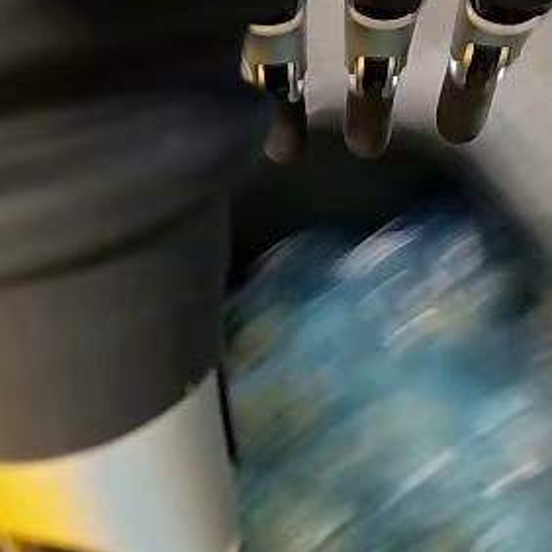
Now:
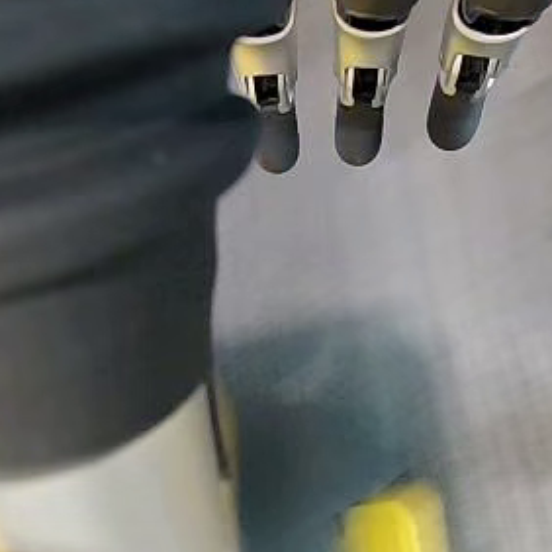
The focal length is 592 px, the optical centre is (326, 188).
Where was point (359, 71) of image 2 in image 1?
on the gripper
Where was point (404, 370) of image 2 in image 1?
out of view
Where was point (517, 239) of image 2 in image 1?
out of view
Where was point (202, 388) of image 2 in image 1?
on the gripper
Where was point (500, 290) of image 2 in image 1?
out of view
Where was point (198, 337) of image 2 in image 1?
on the gripper
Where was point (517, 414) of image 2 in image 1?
out of view
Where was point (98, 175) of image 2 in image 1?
on the gripper
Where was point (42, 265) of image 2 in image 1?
on the gripper
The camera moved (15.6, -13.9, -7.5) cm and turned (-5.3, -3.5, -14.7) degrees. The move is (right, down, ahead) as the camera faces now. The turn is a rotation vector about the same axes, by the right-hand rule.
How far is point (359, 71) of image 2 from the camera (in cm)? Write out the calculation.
Match in image 1: it moves with the camera, so can't triangulate
Estimated depth: about 15.5 cm
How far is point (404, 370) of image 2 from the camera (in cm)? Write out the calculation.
Match in image 1: out of view, so can't triangulate
Estimated depth: about 60.6 cm
